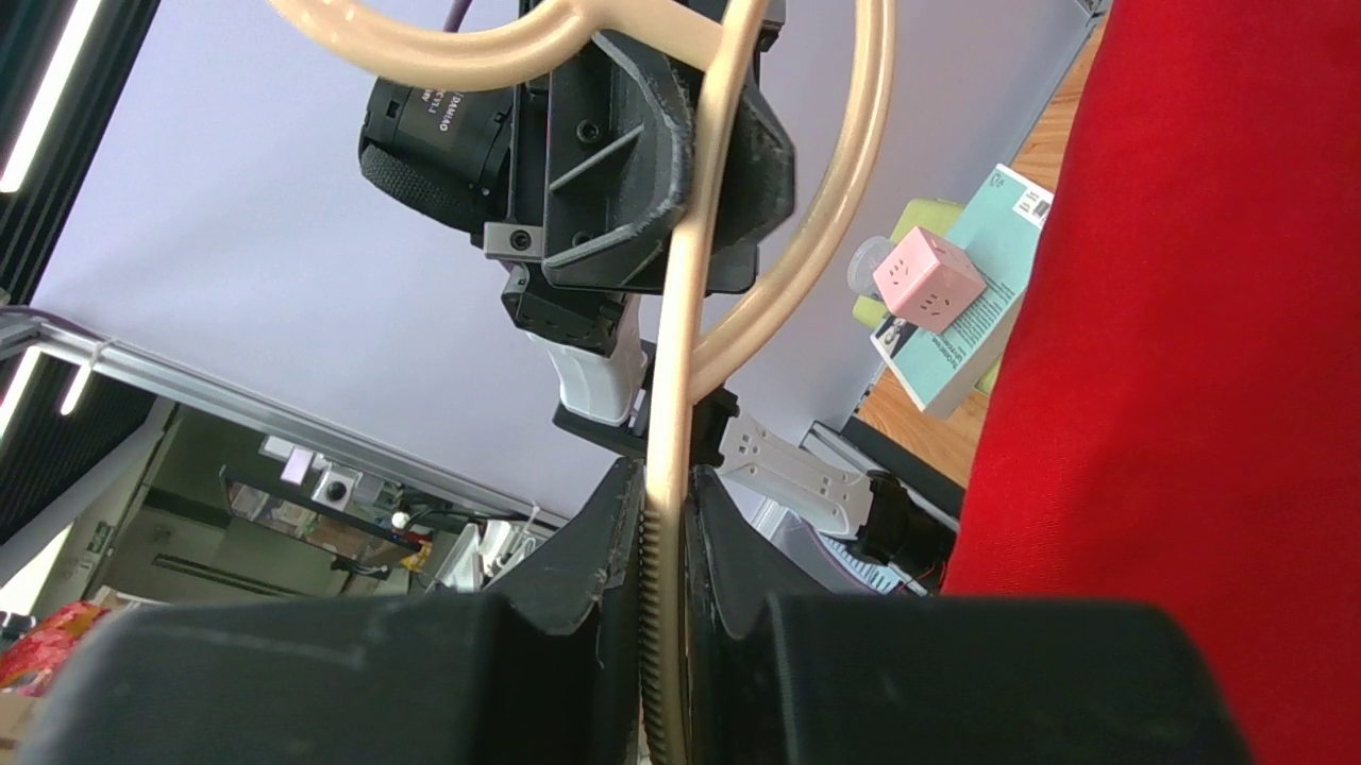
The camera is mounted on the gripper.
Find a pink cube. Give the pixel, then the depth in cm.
(927, 274), 55.9cm
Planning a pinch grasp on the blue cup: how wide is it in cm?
This image doesn't seem to have a blue cup in it.
